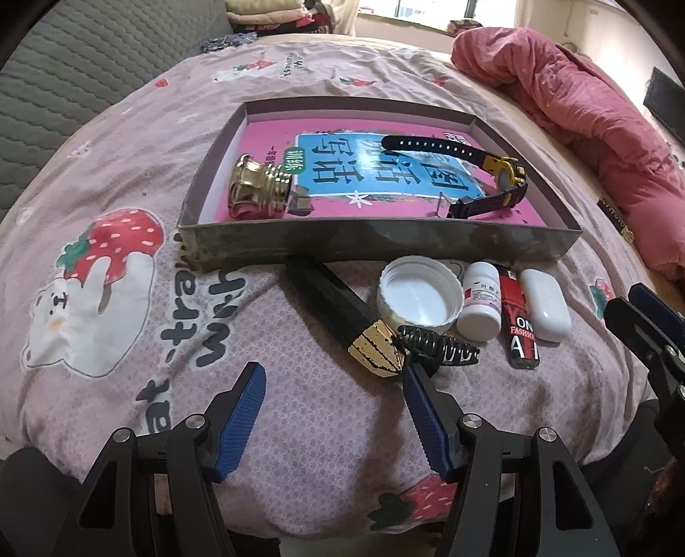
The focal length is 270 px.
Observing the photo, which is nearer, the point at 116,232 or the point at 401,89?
the point at 116,232

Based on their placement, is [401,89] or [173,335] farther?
[401,89]

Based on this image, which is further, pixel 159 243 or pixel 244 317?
pixel 159 243

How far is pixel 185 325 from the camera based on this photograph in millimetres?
130

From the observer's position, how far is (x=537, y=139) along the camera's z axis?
0.446 meters

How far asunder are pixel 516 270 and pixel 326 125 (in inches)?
9.66

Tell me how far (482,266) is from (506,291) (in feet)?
0.092

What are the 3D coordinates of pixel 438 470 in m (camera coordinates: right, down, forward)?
(0.030, 0.057, 0.063)

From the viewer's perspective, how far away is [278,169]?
15.5cm

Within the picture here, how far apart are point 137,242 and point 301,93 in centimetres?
34.5

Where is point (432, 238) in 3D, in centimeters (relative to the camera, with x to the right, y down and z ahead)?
(5.4, -2.5, 15.6)

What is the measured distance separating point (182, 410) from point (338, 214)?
0.154 m

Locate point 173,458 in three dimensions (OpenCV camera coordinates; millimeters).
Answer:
(-47, 49, 51)

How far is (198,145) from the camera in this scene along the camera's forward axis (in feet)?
0.792

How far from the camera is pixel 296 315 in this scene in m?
0.144

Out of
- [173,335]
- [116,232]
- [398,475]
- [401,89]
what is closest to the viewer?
[398,475]

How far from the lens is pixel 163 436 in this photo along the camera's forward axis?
6.2 centimetres

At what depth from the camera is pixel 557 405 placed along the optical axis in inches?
4.70

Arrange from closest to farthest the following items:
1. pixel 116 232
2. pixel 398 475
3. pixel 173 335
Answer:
1. pixel 398 475
2. pixel 173 335
3. pixel 116 232

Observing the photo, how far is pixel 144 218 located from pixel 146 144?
163mm

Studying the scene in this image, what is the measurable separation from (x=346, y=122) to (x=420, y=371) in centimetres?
28.5

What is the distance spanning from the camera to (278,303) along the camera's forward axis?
0.146 m

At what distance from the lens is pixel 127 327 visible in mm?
123
